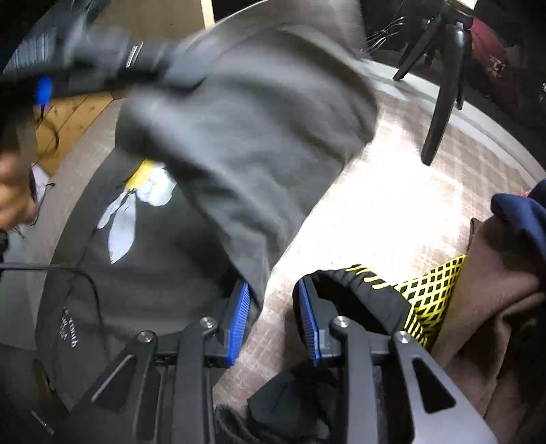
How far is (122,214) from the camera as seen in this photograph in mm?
220

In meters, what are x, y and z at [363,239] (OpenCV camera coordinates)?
(0.072, 0.011, 0.156)

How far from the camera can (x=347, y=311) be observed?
93 mm

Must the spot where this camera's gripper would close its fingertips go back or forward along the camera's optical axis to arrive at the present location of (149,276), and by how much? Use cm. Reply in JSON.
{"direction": "forward", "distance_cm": 4.6}

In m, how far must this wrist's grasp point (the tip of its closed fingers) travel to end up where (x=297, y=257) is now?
0.039

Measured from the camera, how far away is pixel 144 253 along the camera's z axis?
18.8cm

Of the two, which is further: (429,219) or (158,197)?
(158,197)

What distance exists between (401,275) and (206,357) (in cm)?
14.4

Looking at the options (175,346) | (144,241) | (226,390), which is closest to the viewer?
(175,346)

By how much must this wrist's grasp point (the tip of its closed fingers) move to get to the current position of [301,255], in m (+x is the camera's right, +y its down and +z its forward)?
(0.021, -0.013, 0.032)

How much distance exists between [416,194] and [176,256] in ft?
0.756

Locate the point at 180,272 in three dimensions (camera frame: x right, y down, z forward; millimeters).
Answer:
(-82, 42, 171)

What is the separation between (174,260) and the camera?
17.8 cm

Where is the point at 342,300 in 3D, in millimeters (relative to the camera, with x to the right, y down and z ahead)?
(35, 37, 96)

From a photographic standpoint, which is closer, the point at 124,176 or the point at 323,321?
the point at 323,321

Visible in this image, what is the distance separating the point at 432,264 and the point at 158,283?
9.47 inches

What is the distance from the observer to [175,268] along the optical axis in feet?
0.570

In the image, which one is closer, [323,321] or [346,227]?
[323,321]

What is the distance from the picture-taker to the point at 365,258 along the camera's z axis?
5.89 inches

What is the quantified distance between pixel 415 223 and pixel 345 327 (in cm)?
13.2

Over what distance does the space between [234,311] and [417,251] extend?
14.7cm

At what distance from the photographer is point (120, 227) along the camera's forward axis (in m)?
0.212

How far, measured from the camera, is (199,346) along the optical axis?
60 millimetres

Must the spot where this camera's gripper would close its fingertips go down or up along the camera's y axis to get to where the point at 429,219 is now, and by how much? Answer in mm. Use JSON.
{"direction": "up", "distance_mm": 42}

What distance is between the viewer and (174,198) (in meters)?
0.209

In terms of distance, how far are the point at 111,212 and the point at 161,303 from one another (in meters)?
0.169

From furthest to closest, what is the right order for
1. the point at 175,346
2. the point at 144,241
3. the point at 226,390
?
1. the point at 144,241
2. the point at 226,390
3. the point at 175,346
